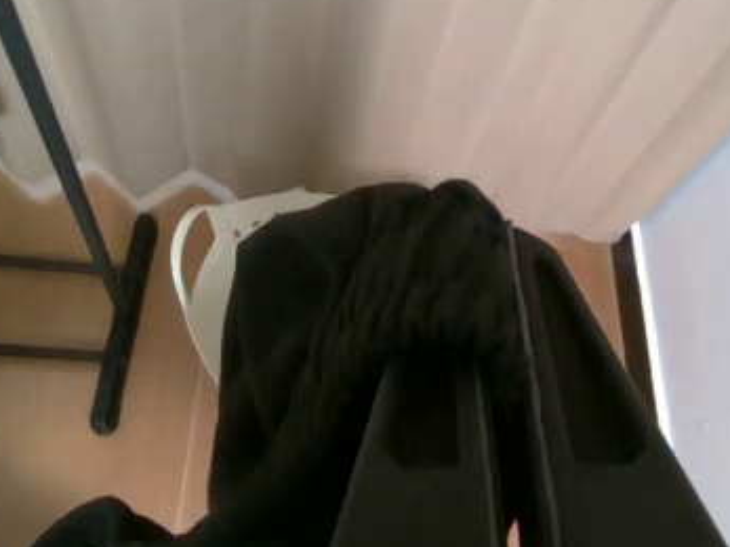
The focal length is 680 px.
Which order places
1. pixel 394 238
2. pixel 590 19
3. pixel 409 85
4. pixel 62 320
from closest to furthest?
pixel 394 238 → pixel 590 19 → pixel 409 85 → pixel 62 320

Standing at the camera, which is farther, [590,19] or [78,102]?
[78,102]

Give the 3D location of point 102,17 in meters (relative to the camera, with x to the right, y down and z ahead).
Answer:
(-0.345, -0.340, 0.951)

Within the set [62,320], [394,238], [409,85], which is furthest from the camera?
[62,320]

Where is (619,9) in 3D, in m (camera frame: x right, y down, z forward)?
(0.346, -0.358, 0.896)

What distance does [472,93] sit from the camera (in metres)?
1.07

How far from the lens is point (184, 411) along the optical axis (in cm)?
118.9

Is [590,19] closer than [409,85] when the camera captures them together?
Yes

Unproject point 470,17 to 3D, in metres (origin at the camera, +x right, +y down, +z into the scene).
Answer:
(0.147, -0.351, 0.932)

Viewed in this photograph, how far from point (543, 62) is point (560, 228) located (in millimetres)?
514

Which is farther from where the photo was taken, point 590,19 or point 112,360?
point 112,360

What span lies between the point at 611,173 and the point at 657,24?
0.37 metres

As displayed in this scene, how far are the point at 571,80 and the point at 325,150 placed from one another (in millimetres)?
445

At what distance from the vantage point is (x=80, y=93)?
109.6cm

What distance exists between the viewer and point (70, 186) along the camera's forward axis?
0.86 meters

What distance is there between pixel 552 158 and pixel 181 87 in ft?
2.11

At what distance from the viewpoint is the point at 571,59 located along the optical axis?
98.9cm

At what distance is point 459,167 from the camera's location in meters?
1.25

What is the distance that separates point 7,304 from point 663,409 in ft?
3.87

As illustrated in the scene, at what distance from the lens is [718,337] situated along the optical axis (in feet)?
3.59

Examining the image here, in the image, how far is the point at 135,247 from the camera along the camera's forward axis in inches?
51.00

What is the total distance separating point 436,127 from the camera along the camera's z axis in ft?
3.79

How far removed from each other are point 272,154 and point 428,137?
0.915ft
